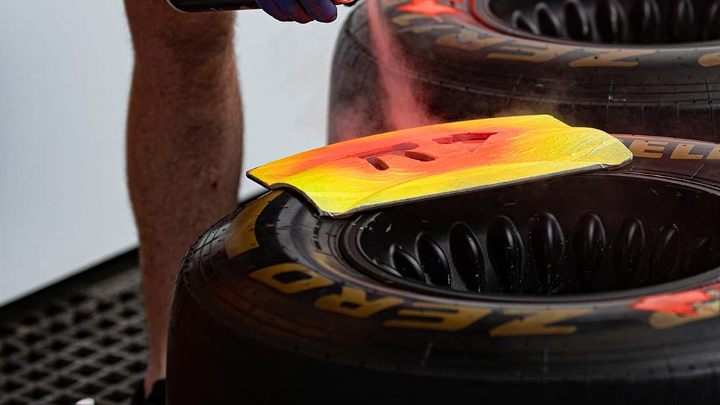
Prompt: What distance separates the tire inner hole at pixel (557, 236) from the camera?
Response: 1.45 m

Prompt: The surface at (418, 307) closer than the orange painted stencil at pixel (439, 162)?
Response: yes

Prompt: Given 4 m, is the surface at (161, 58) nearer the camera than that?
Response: yes

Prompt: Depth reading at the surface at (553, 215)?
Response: 1.45 m

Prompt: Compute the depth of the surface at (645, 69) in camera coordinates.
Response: 1.60 m

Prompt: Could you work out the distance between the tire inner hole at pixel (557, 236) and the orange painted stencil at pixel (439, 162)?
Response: 0.12 m

